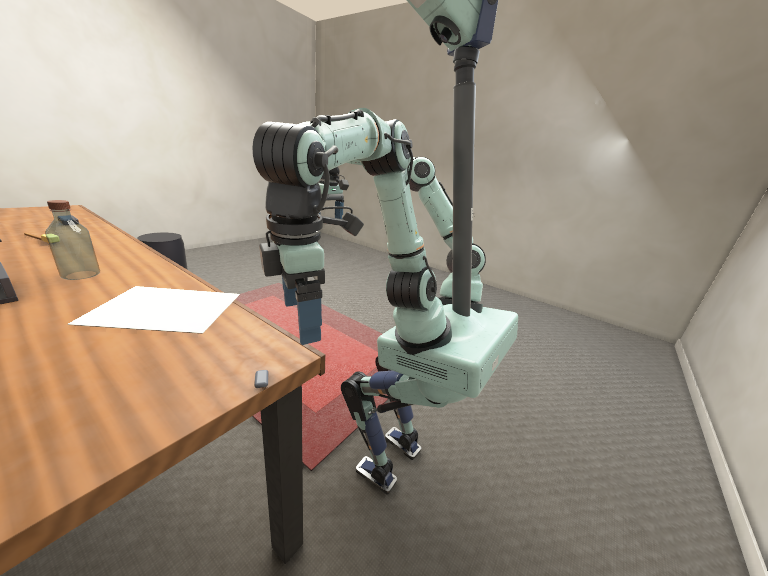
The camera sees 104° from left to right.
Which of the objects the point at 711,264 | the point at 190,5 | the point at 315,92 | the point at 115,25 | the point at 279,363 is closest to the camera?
the point at 279,363

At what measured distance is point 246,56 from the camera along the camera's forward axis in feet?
10.60

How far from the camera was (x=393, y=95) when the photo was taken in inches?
132.79

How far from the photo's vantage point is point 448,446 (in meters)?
1.37

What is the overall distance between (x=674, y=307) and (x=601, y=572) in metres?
2.31

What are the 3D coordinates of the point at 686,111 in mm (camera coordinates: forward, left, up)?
(2114, -2118, 1236)

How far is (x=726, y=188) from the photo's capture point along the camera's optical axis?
6.883 ft

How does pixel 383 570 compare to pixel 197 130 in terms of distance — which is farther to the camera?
pixel 197 130

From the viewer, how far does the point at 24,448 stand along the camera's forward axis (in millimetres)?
427

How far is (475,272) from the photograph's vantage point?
97.6 centimetres

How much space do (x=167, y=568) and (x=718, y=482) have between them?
2.17 meters

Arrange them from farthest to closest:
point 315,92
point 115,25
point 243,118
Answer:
point 315,92, point 243,118, point 115,25

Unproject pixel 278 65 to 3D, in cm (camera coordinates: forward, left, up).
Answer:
(352.6, 123.2, 259.8)

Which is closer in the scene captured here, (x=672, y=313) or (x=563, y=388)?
(x=563, y=388)

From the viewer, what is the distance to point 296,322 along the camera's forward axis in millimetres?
2165

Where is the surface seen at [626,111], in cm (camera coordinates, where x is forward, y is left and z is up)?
(229.3, -184.2, 134.1)

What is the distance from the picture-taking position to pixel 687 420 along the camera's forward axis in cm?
167.9

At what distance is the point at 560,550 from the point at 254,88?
14.558ft

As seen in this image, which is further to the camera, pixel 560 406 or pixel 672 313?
pixel 672 313

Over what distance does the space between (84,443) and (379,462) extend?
91.5 centimetres

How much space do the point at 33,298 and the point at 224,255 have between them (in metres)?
2.69

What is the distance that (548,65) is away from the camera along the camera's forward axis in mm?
2497

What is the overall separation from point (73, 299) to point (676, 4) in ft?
11.77
